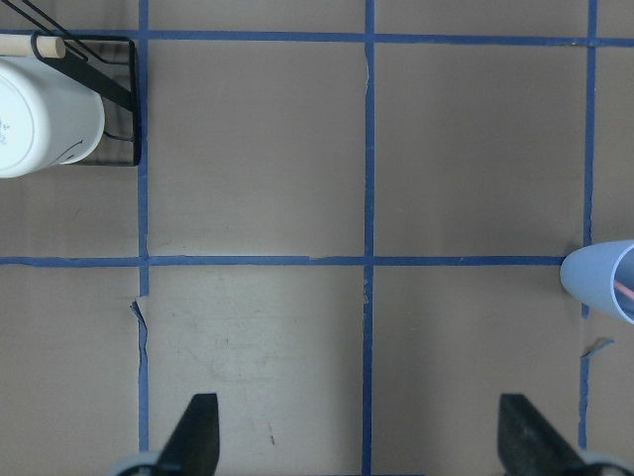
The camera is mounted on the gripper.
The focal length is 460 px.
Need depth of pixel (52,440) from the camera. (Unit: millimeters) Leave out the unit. 492
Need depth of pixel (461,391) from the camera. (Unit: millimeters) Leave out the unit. 503
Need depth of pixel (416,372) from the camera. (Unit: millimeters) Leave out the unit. 501
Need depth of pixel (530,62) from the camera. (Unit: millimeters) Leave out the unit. 497
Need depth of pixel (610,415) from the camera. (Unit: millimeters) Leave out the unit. 509
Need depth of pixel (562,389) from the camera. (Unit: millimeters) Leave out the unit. 507
